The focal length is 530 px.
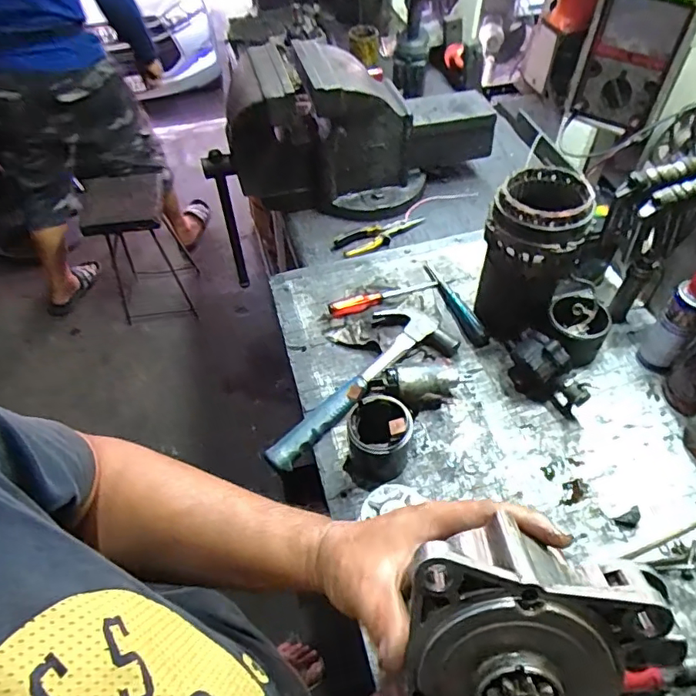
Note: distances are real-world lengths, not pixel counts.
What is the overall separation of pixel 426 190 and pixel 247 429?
40.56 inches

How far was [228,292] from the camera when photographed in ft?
6.42

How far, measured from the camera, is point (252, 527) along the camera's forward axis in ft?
1.27

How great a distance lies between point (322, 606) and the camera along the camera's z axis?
1328 mm

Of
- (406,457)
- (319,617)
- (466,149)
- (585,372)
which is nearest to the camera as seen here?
(406,457)

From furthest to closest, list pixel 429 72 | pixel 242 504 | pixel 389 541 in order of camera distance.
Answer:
pixel 429 72 > pixel 242 504 > pixel 389 541

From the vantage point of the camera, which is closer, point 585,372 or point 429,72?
point 585,372

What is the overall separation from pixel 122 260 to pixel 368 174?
51.13 inches

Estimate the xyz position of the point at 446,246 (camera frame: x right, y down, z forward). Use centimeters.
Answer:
(18.4, -18.8, 98.3)

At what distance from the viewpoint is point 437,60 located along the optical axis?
4.691 ft

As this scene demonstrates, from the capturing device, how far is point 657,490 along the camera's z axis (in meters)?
0.67

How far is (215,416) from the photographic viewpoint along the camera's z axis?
180.4 centimetres

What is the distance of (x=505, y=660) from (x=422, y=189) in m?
0.97

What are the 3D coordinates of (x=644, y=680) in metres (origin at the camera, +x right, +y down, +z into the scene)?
(0.283, 0.317, 0.504)

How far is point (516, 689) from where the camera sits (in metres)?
0.25

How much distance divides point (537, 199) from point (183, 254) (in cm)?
158.1

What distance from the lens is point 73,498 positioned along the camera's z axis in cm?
33.9

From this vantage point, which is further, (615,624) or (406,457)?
(406,457)

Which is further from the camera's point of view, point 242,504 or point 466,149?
point 466,149

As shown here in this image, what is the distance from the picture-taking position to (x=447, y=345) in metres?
0.80

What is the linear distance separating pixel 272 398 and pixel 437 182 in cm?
98.0

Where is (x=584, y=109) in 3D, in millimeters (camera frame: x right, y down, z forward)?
(342, -344, 763)

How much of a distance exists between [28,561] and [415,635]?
18.8 cm
